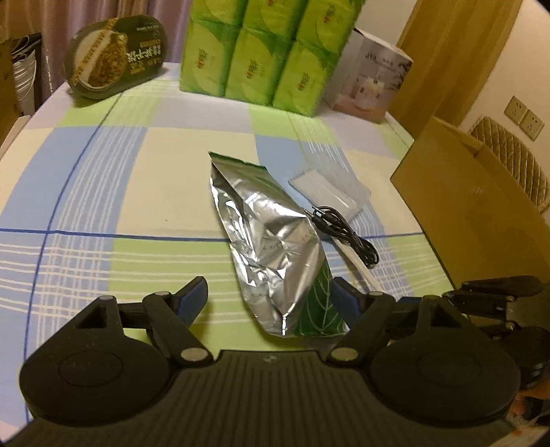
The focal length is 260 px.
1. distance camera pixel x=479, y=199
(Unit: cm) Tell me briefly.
In this image, the depth of pixel x=479, y=199 is roughly 23.3 centimetres.
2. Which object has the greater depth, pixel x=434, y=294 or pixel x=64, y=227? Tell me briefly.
Checking pixel x=434, y=294 against pixel x=64, y=227, the farther from the camera turns out to be pixel x=434, y=294.
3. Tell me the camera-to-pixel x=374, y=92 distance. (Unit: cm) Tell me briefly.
Pixel x=374, y=92 is at a depth of 47.0 centimetres.
